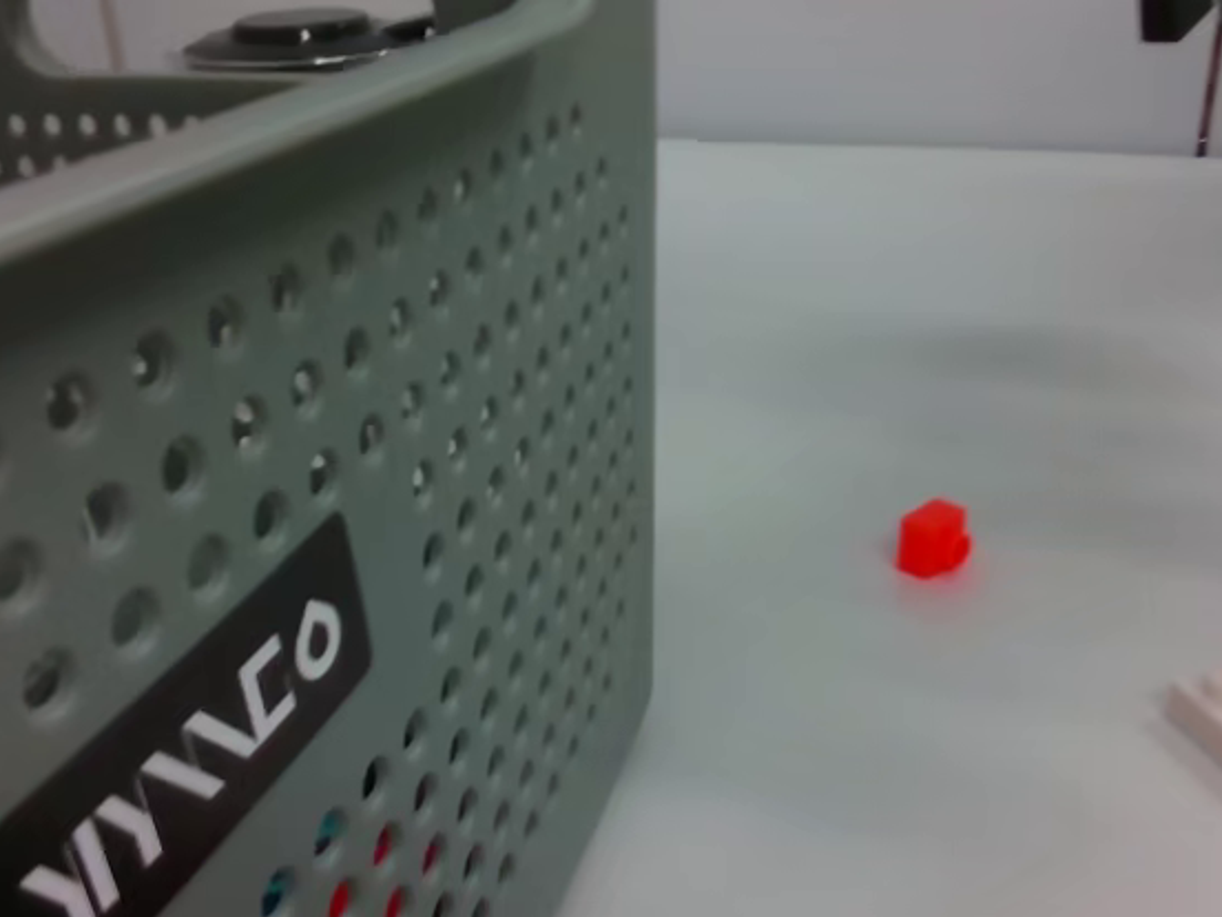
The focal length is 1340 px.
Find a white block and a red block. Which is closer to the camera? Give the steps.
White block: at (1216, 709), depth ~ 28.3 cm
Red block: at (937, 543), depth ~ 34.9 cm
Compare the depths: 28.3 < 34.9
Closer to the camera: white block
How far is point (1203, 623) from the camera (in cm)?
32.8
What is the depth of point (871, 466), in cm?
41.5
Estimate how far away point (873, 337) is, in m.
0.510
